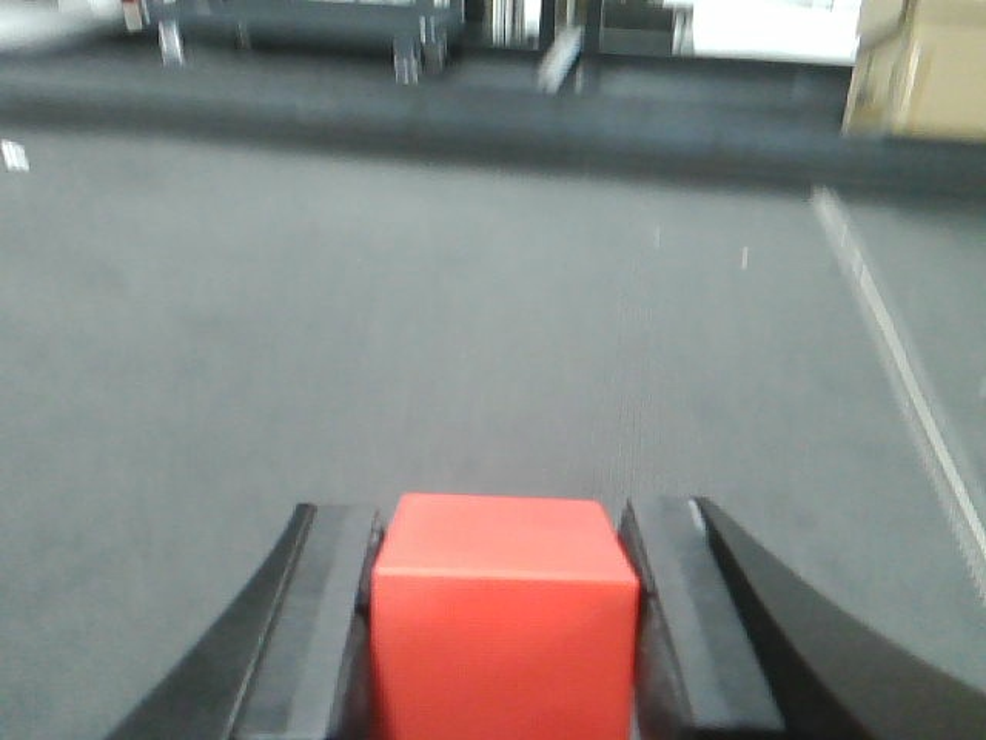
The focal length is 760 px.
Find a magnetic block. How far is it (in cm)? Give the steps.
Pixel: (504, 597)
Endpoints: (372, 616), (635, 616)
Span in pixels = 635 - 372 = 263 px
Actual span ≈ 3.1 cm
Distance = focal length · actual span / span in pixels = 760 · 3.1 / 263 = 9.0 cm
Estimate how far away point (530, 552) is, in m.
0.10
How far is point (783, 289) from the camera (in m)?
0.71
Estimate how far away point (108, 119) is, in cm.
104.2
